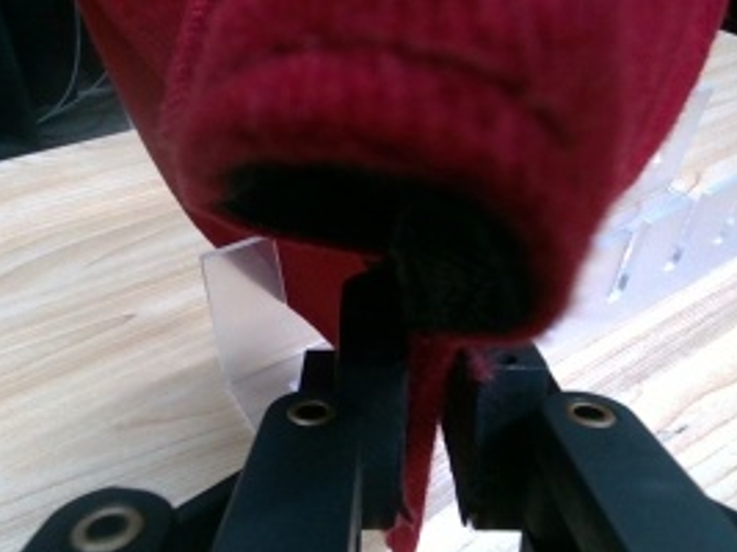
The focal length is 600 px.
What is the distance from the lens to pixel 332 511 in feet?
0.186

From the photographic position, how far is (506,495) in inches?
3.19

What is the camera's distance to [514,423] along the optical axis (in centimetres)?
7.8

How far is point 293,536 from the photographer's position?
0.176 feet
